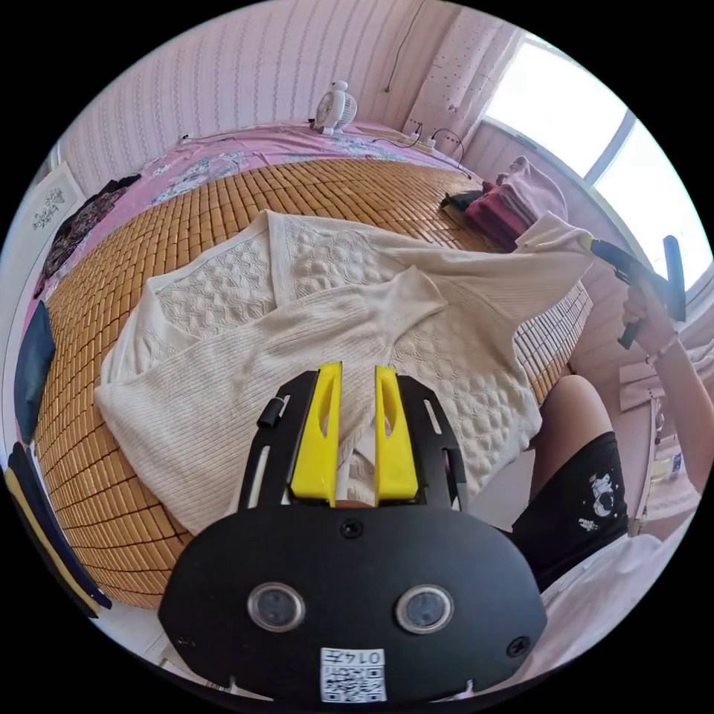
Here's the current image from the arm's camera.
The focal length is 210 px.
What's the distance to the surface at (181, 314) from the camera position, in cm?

It's about 23.9 centimeters away.

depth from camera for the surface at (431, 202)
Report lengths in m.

Roughly 0.508 meters.

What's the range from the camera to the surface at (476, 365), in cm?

It's about 29.5 centimeters away.

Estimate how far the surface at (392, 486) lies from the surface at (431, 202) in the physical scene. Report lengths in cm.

Approximately 73.0 centimeters.

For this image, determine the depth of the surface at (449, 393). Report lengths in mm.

It's roughly 270 millimeters from the lens.

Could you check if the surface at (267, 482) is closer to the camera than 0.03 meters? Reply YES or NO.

NO

